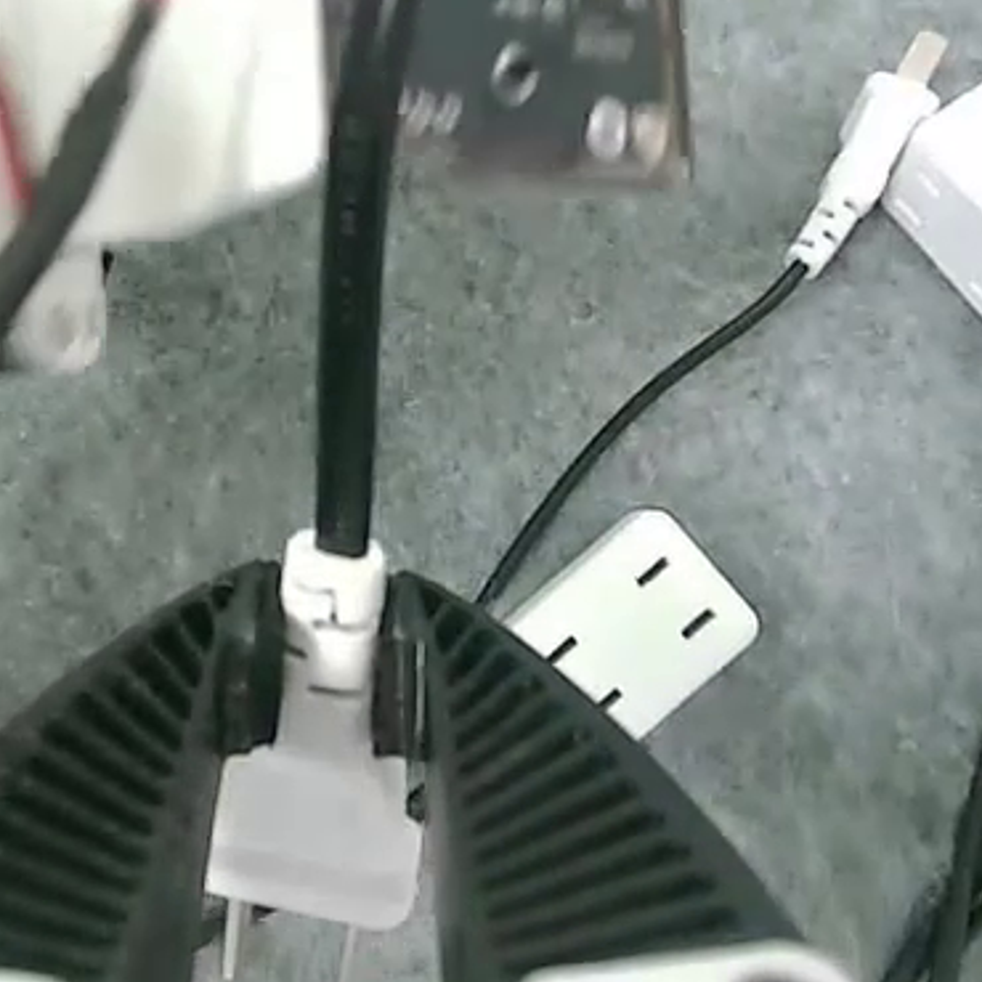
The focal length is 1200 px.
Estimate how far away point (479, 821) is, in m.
0.094
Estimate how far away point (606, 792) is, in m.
0.095
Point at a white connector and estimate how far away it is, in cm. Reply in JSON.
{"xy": [898, 99], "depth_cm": 23.2}
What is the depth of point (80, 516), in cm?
23.6
